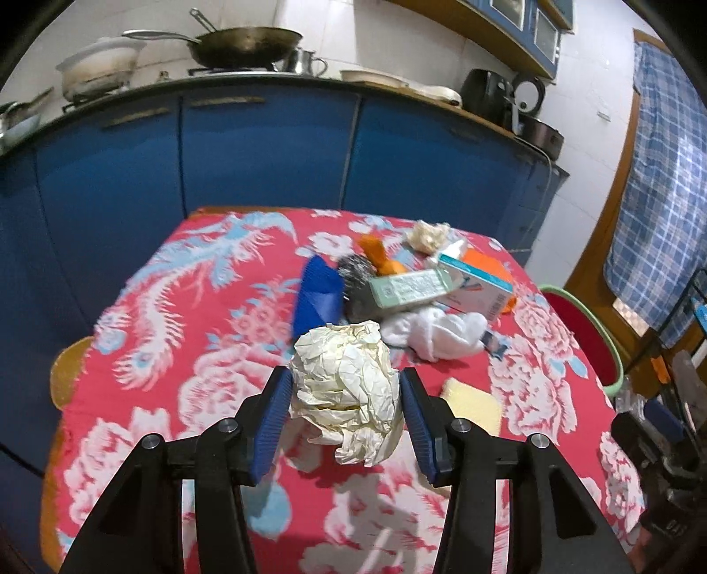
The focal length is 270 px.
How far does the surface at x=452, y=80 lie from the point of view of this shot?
95 cm
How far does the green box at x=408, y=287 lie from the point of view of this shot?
22 cm
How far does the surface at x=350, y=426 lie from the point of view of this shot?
11 cm
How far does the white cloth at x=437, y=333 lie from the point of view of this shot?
21 cm
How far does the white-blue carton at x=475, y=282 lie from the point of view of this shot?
26 cm
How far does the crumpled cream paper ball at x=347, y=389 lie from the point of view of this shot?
10 cm
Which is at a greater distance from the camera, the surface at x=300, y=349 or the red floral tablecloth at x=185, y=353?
the red floral tablecloth at x=185, y=353
